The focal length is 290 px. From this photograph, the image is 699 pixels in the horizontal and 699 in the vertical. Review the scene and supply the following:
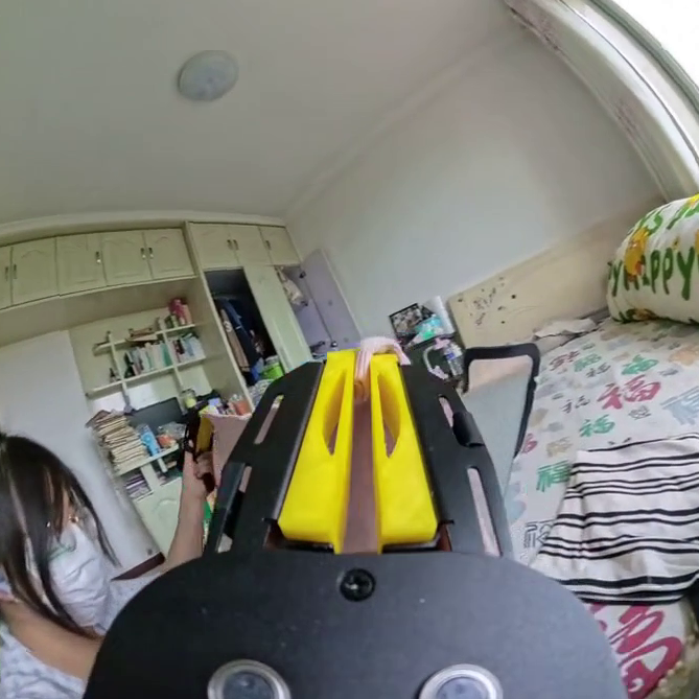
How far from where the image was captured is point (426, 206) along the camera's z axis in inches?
104.53

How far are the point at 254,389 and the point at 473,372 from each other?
2.051 m

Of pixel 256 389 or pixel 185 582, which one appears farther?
pixel 256 389

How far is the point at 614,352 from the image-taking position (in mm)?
1076

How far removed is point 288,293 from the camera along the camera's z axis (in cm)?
362.3

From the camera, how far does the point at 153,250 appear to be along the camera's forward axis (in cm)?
248.6

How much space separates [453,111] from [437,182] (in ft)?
2.597

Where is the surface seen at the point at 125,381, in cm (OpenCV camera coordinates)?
(-214.5, 29.8, 234.1)

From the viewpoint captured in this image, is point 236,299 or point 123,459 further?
point 236,299

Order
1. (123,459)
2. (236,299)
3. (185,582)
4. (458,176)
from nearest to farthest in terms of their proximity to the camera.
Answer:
(185,582)
(123,459)
(458,176)
(236,299)

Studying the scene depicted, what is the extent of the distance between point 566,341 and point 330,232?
2816 mm

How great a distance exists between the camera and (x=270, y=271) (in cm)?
340.9

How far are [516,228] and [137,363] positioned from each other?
373.4 cm

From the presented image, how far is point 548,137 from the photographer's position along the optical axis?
1784 mm

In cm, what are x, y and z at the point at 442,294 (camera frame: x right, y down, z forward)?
(90.5, -54.2, 274.7)

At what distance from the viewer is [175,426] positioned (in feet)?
7.633

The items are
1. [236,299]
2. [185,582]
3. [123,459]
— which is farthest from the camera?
[236,299]

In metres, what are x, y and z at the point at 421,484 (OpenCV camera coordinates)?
(0.018, 0.033, 0.066)

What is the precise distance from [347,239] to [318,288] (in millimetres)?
750

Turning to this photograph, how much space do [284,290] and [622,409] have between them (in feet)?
11.114

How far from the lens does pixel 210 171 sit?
7.893ft

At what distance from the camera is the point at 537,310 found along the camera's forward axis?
212.3 centimetres
